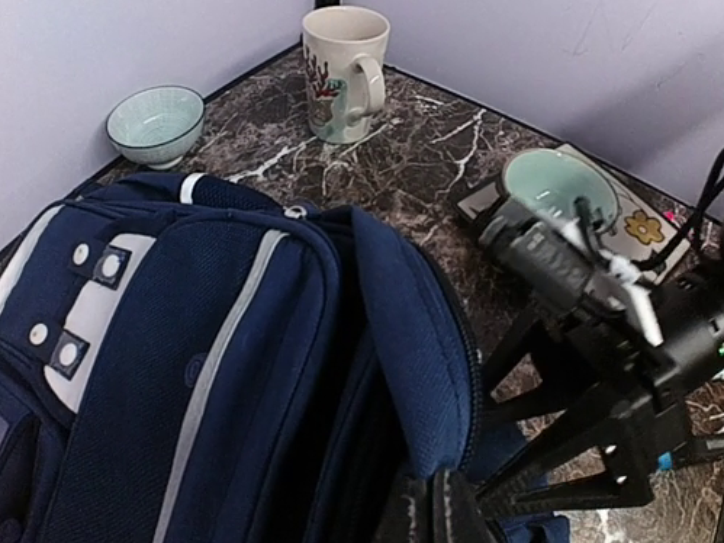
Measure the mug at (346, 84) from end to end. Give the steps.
True size ≈ 15.6 cm
Edge pixels: (346, 6), (346, 143)
Apparent size = 143 − 6 = 137 px
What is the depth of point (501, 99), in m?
0.731
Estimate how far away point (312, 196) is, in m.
0.506
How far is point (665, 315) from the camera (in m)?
0.215
